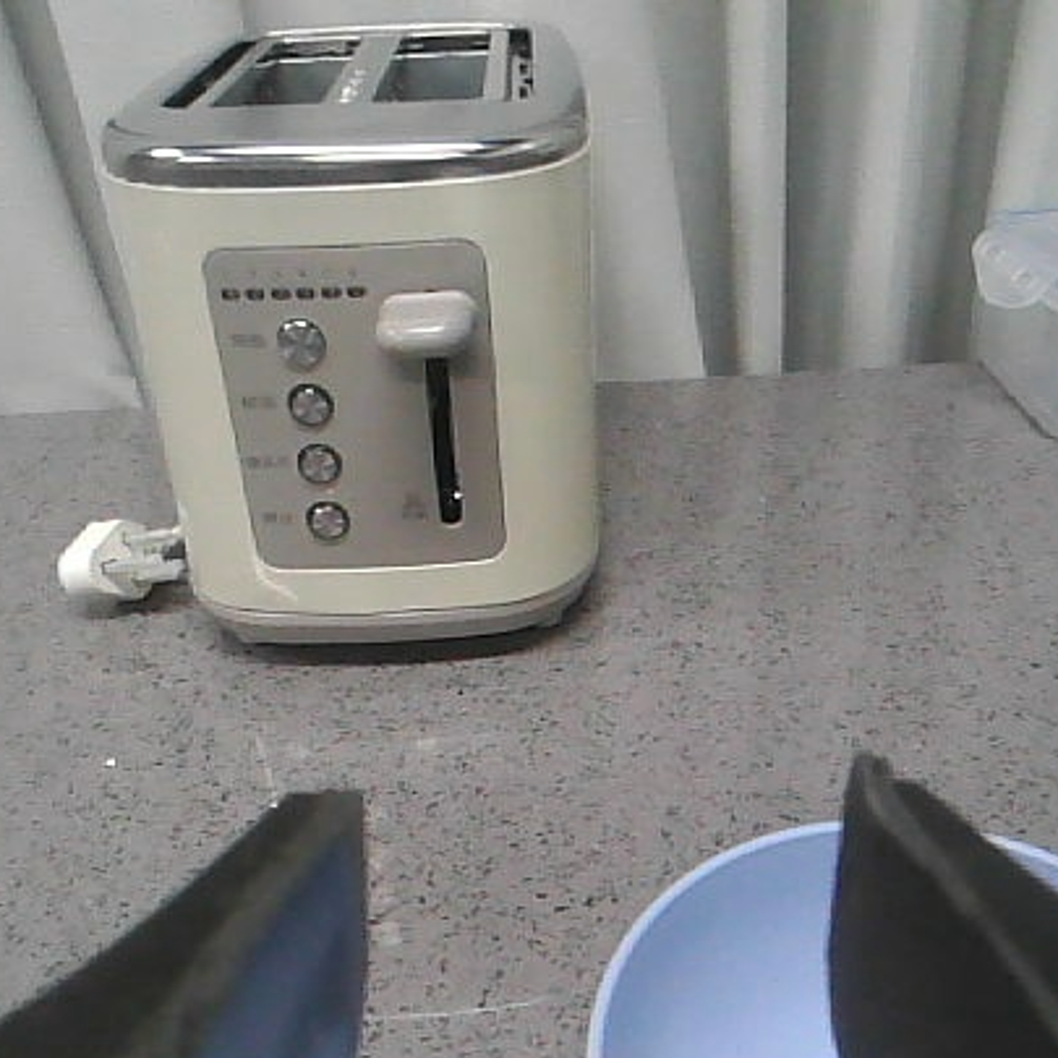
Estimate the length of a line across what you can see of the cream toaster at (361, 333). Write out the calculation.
Real size ≈ 14.2 cm
Edges: (140, 340), (591, 327)
Size in the image = √((591 - 140)² + (340 - 327)²) = 451 px
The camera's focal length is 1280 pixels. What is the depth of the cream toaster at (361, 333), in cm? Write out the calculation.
Depth = focal length · real size / size in the image = 1280 · 14.2 / 451 = 40.3 cm
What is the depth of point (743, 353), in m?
0.69
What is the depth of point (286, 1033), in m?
0.09
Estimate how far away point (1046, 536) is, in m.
0.52
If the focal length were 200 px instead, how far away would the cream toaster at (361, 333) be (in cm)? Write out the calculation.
Depth = focal length · real size / size in the image = 200 · 14.2 / 451 = 6.3 cm
